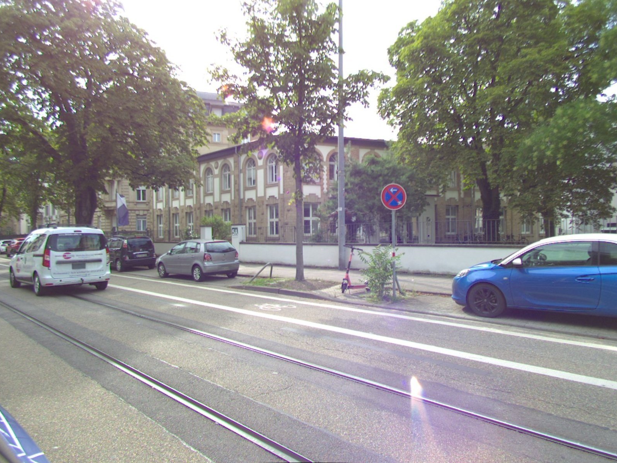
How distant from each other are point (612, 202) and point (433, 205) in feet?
36.0

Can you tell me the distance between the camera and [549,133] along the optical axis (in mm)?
15180

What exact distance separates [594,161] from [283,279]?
44.1 ft

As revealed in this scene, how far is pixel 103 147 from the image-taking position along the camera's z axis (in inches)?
817

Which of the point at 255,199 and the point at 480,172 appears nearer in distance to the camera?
the point at 480,172

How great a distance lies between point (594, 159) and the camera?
1576cm

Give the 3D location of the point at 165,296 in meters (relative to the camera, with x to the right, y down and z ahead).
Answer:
(-3.63, 1.60, 9.75)

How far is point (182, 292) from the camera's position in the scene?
10847 mm

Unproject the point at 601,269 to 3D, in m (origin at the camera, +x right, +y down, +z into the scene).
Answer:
(4.55, 0.57, 5.96)

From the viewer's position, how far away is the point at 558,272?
6.28 m

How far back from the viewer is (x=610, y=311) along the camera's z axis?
5871mm

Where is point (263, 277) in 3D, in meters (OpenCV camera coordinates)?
(-1.64, 1.61, 13.87)

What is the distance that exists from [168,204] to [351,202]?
76.5 ft

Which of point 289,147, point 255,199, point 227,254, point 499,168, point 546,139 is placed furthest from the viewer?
point 255,199

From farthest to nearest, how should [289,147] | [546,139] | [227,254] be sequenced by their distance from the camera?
[546,139]
[227,254]
[289,147]

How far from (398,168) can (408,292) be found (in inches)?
447

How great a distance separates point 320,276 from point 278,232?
13279 mm

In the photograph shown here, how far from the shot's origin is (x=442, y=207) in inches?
1177

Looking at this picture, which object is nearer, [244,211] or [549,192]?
[549,192]

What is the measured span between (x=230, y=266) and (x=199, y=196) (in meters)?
21.0

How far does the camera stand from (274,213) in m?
27.1

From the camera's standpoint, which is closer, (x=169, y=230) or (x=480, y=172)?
(x=480, y=172)

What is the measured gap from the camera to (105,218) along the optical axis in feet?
154
